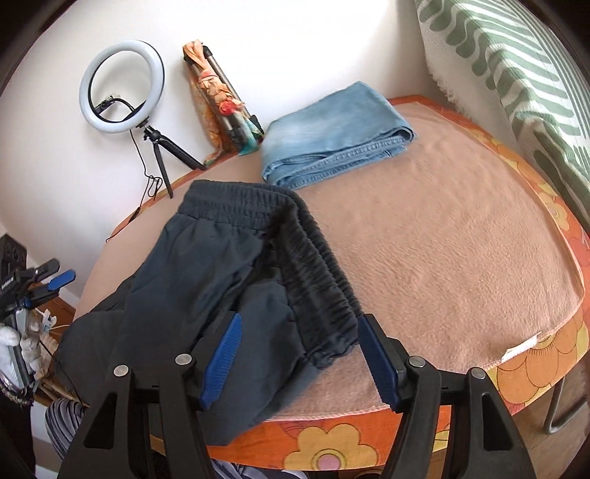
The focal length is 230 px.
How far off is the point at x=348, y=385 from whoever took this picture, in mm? Roughly 141 mm.
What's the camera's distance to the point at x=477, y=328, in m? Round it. The camera is 0.13 m from the point at x=477, y=328.
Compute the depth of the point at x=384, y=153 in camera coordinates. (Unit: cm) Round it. It's roughly 27 cm from the lens.
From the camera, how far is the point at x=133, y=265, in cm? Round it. 38 cm.
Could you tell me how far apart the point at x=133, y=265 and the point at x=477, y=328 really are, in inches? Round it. 21 in
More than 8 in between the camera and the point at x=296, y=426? No.
